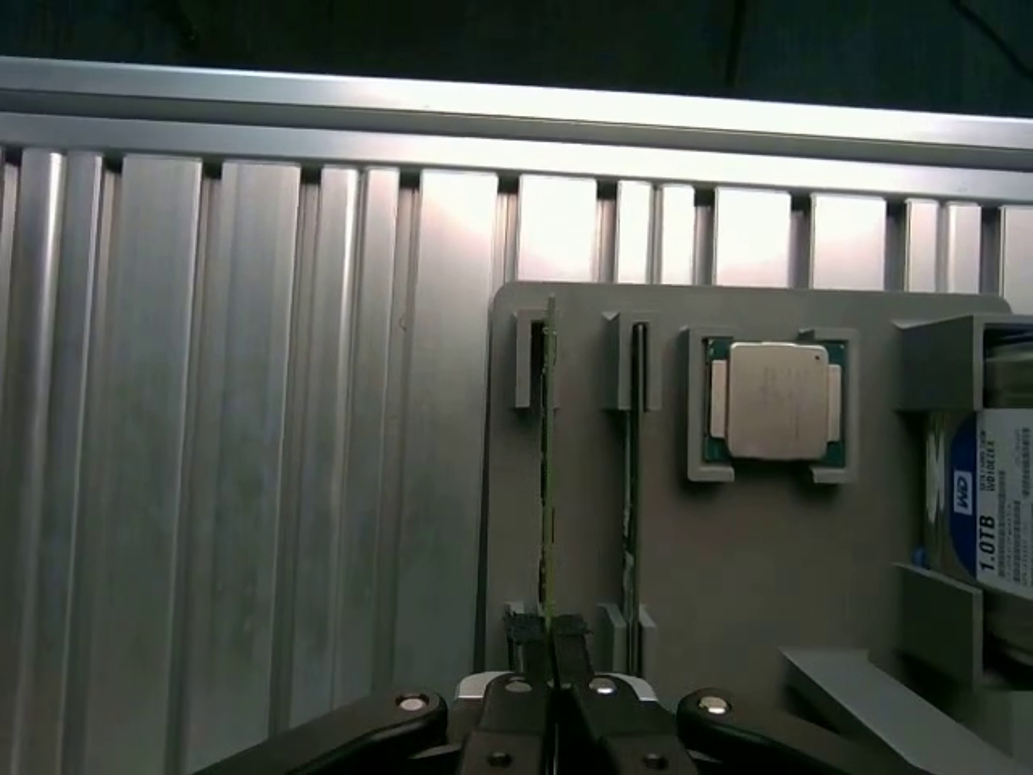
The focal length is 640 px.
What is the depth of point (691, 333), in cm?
23.7
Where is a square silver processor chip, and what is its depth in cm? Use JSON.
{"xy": [777, 410], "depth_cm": 23.3}
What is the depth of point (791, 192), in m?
0.260
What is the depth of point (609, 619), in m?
0.233
